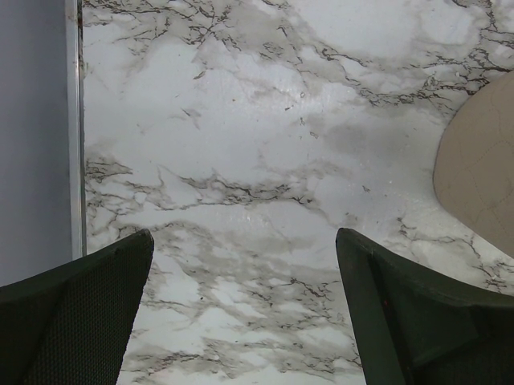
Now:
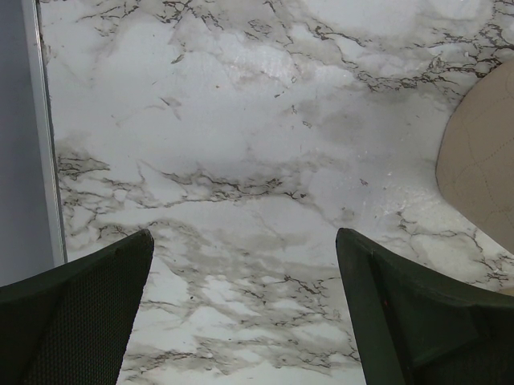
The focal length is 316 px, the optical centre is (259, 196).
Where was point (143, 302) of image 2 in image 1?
[154, 302]
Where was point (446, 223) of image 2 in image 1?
[445, 229]
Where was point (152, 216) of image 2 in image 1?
[168, 218]
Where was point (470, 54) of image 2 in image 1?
[460, 74]
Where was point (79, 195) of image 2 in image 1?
[102, 197]
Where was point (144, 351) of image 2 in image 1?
[153, 352]
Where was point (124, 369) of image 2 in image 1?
[132, 370]
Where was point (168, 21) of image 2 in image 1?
[192, 43]
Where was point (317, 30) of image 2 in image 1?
[324, 52]
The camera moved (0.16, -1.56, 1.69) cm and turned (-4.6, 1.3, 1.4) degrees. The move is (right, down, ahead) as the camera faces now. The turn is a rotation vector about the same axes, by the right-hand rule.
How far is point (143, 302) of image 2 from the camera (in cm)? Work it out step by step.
Same point in image 1: (154, 302)
Lens distortion: small
Without the rotation = (154, 302) rotated by (4.6, -1.3, -1.4) degrees = (151, 278)
Parallax in y = 278 - 302 = -24 px
Pixels from centre = 278 - 196 = 82 px
Depth = (focal length * move down - pixels from centre * move ahead) / parallax = (316 * (-1.56) - 82 * 1.69) / (-24) = (-492.96 - 138.58) / (-24) = -631.54 / (-24) = 26.3 cm
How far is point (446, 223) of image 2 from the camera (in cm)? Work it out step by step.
Same point in image 1: (445, 229)
Lens distortion: small
Without the rotation = (445, 229) rotated by (4.6, -1.3, -1.4) degrees = (435, 199)
Parallax in y = 199 - 223 = -24 px
Pixels from centre = 199 - 196 = 3 px
Depth = (focal length * move down - pixels from centre * move ahead) / parallax = (316 * (-1.56) - 3 * 1.69) / (-24) = (-492.96 - 5.07) / (-24) = -498.03 / (-24) = 20.8 cm
